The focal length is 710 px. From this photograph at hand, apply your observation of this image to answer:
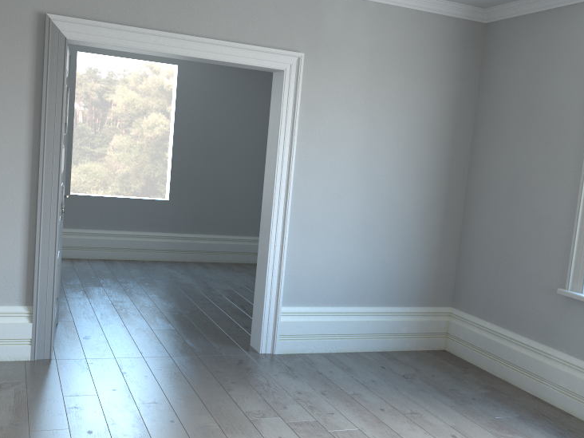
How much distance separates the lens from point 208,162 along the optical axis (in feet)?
29.7

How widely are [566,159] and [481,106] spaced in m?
1.08

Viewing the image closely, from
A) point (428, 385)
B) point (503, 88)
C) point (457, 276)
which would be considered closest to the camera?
point (428, 385)

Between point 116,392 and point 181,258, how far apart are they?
16.1 feet

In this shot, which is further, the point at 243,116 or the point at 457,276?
the point at 243,116

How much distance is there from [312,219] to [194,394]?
5.41ft

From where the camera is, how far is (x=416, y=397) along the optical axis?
4.53 m

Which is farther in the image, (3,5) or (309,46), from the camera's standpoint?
(309,46)

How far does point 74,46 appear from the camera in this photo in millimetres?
8334

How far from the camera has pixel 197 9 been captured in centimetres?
479

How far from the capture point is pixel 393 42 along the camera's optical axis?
5.35m

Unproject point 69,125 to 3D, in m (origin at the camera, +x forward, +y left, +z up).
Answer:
(8.41, 2.61, 1.09)

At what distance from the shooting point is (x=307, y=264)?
5.30 meters

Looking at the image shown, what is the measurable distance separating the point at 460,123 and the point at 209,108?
416 centimetres

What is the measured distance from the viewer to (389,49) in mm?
5342

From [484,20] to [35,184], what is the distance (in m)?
3.58

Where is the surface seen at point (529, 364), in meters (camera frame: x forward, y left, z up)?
(4.85, -1.65, -1.01)

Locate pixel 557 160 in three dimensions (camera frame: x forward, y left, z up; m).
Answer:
(4.79, -1.80, 0.40)

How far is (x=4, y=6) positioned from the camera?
437cm

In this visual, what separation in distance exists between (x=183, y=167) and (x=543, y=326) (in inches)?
211

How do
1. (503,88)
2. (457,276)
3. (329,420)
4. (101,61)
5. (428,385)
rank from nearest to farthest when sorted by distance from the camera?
(329,420)
(428,385)
(503,88)
(457,276)
(101,61)

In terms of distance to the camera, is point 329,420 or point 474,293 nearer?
point 329,420

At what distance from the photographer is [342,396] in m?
4.44
